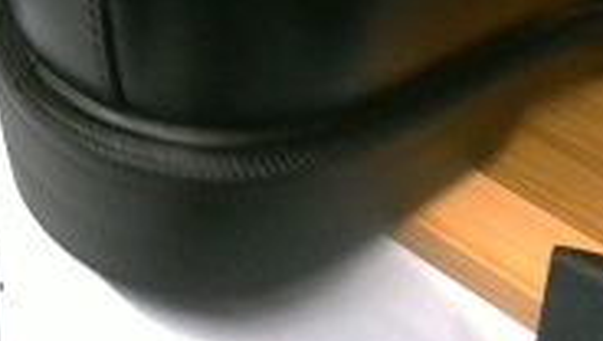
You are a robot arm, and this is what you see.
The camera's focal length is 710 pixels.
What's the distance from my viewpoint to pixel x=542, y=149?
About 0.169 metres from the camera.
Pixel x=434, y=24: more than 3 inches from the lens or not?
yes
